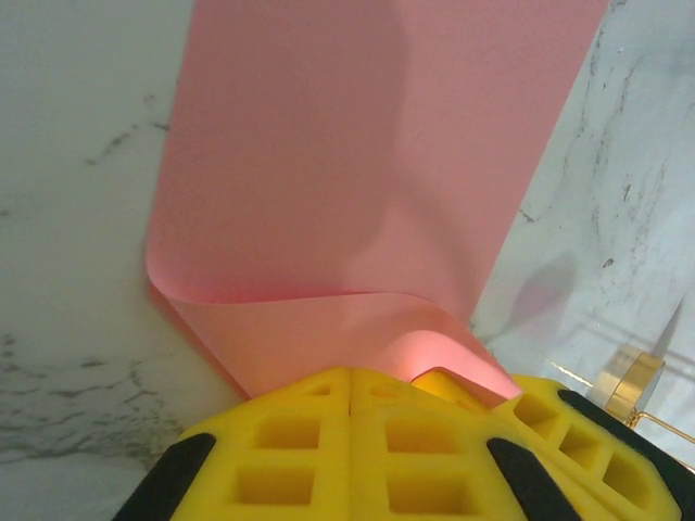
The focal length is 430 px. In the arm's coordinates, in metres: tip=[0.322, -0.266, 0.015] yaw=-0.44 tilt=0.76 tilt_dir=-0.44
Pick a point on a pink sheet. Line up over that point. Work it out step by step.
Pink sheet: at (355, 143)
Going straight down, the gripper lands at: (338, 381)
Error right in the picture ≈ 0.005 m
Error up in the picture ≈ 0.053 m
Picture right, in the arm's axes = (cos(yaw), sin(yaw)) = (cos(-0.44), sin(-0.44)) = (0.905, -0.426)
Picture up, in the arm's axes = (-sin(yaw), cos(yaw)) = (0.426, 0.905)
Move = error right · picture right + error up · picture up = 0.005 · (0.905, -0.426) + 0.053 · (0.426, 0.905) = (0.027, 0.046) m
Target = tip + move = (0.322, -0.266) + (0.027, 0.046) = (0.349, -0.220) m
Distance to move = √(0.027² + 0.046²) = 0.053 m
Already lined up (within 0.02 m)? 0.053 ≥ 0.02, so no
